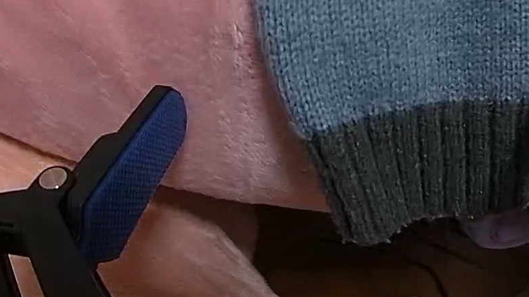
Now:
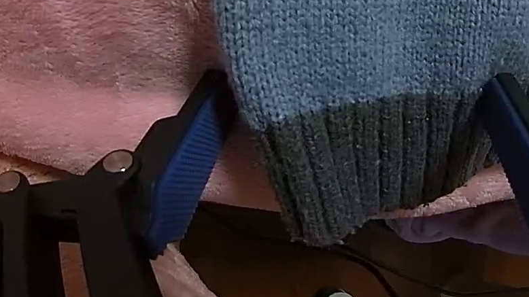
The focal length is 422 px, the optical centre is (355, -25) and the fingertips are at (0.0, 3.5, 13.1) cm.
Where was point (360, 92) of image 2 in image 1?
[397, 101]
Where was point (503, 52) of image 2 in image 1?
out of view
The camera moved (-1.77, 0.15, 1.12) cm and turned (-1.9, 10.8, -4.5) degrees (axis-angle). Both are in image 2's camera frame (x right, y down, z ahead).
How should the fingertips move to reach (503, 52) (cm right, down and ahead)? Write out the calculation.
In image 1: out of view, so can't triangulate
Depth ≈ 11.4 cm
Right of the camera ≈ 4.2 cm
Down from the camera ≈ 2.2 cm
From the fingertips = (right, down, depth) - fingertips = (4.2, 2.2, 11.4) - (0.0, 3.5, 13.1) = (4.2, -1.3, -1.7) cm
Between the fingers? maybe
